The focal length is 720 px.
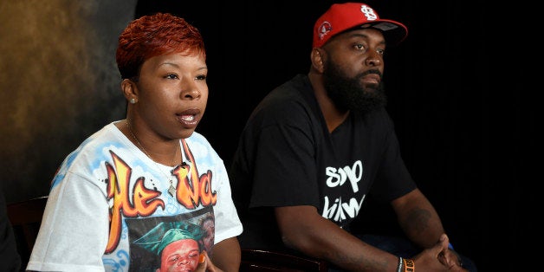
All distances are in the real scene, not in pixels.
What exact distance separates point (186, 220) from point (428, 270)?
1150 mm

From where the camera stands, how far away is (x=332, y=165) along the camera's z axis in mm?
2670

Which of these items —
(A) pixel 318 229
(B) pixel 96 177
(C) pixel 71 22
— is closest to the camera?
(B) pixel 96 177

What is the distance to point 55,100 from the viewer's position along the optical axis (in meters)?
3.30

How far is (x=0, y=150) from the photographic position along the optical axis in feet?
10.3

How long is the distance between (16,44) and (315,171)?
1.49 meters

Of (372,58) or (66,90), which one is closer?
(372,58)

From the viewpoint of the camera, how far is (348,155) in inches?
108

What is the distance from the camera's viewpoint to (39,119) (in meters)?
3.27

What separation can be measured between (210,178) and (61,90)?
5.55ft

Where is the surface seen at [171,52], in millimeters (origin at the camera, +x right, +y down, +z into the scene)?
(-230, -190, 1647)

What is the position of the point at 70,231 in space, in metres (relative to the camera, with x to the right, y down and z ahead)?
(-0.42, 0.20, 1.52)

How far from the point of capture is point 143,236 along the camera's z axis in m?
1.62

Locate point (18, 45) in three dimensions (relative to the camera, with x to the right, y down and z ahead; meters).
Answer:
(-1.10, -0.39, 3.15)

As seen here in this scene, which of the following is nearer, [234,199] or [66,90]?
[234,199]

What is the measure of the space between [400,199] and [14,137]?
170 cm

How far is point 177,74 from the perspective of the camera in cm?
166

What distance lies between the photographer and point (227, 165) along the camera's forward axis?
11.6 ft

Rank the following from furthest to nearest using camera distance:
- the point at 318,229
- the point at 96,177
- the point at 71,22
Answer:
the point at 71,22 > the point at 318,229 > the point at 96,177

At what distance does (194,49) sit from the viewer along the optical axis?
169cm

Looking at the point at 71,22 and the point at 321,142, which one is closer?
the point at 321,142

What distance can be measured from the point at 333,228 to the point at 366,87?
602 millimetres

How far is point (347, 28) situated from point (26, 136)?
153cm
